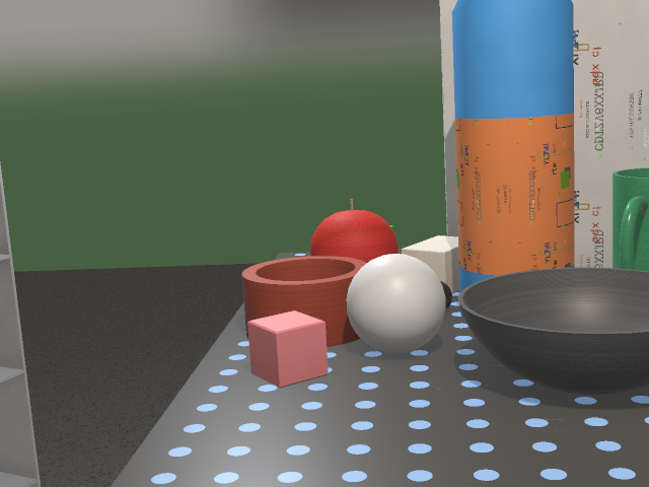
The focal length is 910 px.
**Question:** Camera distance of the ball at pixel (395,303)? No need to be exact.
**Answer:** 60cm

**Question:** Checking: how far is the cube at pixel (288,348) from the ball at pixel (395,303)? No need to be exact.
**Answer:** 8cm

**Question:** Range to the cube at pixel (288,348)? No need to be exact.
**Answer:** 58cm

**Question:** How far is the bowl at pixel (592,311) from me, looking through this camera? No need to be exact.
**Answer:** 62cm

